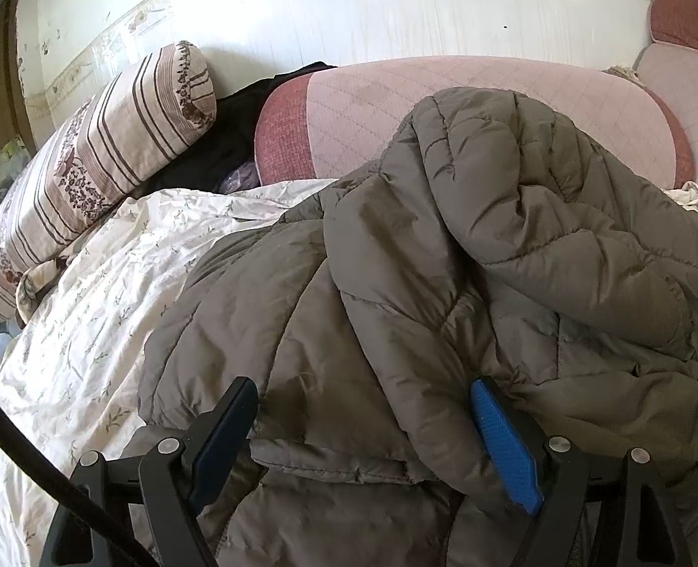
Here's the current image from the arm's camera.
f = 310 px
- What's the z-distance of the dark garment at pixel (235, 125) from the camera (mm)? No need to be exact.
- Its depth is about 480 millimetres.
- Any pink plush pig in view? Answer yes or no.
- no
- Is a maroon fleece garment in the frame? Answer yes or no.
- no
